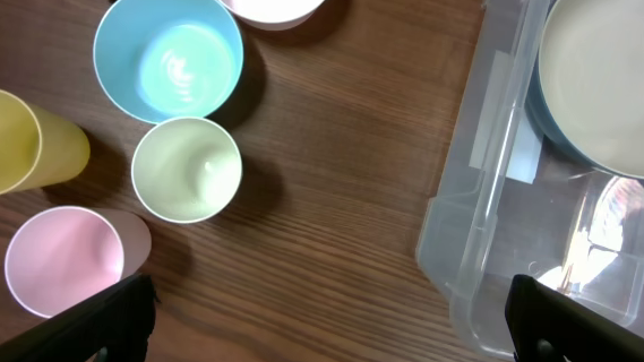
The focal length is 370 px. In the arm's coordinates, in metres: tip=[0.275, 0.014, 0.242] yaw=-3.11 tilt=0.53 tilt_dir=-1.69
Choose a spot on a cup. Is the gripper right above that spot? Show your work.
Cup: pixel (79, 247)
Spot straight below the gripper: (307, 216)
Gap right in the picture ≈ -0.196 m
Gap up in the picture ≈ -0.027 m
Picture right, in the arm's axes = (cos(yaw), sin(yaw)) = (cos(-3.11), sin(-3.11)) = (-1.000, -0.032)
Picture up, in the arm's axes = (-sin(yaw), cos(yaw)) = (0.032, -1.000)
Move = gap right * picture right + gap up * picture up = -0.196 * (-1.000, -0.032) + (-0.027) * (0.032, -1.000) = (0.195, 0.033) m
Goal = tip + move = (0.275, 0.014) + (0.195, 0.033) = (0.470, 0.047) m
Distance to move = sqrt(0.195^2 + 0.033^2) = 0.198 m
Lined up (within 0.02 m)? 0.198 >= 0.02, so no
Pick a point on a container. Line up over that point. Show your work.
Container: pixel (534, 216)
Spot straight below the gripper: (307, 216)
Gap right in the picture ≈ 0.229 m
Gap up in the picture ≈ 0.000 m
Picture right, in the arm's axes = (cos(yaw), sin(yaw)) = (cos(-3.11), sin(-3.11)) = (-1.000, -0.032)
Picture up, in the arm's axes = (-sin(yaw), cos(yaw)) = (0.032, -1.000)
Move = gap right * picture right + gap up * picture up = 0.229 * (-1.000, -0.032) + 0.000 * (0.032, -1.000) = (-0.229, -0.007) m
Goal = tip + move = (0.275, 0.014) + (-0.229, -0.007) = (0.046, 0.007) m
Distance to move = sqrt((-0.229)^2 + (-0.007)^2) = 0.229 m
Lined up already (within 0.02 m)? 0.229 >= 0.02, so no
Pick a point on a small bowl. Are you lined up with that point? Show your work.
Small bowl: pixel (168, 42)
Spot straight below the gripper: (307, 216)
Gap right in the picture ≈ -0.134 m
Gap up in the picture ≈ 0.161 m
Picture right, in the arm's axes = (cos(yaw), sin(yaw)) = (cos(-3.11), sin(-3.11)) = (-1.000, -0.032)
Picture up, in the arm's axes = (-sin(yaw), cos(yaw)) = (0.032, -1.000)
Move = gap right * picture right + gap up * picture up = -0.134 * (-1.000, -0.032) + 0.161 * (0.032, -1.000) = (0.139, -0.157) m
Goal = tip + move = (0.275, 0.014) + (0.139, -0.157) = (0.414, -0.143) m
Distance to move = sqrt(0.139^2 + (-0.157)^2) = 0.210 m
Lined up (within 0.02 m)? 0.210 >= 0.02, so no
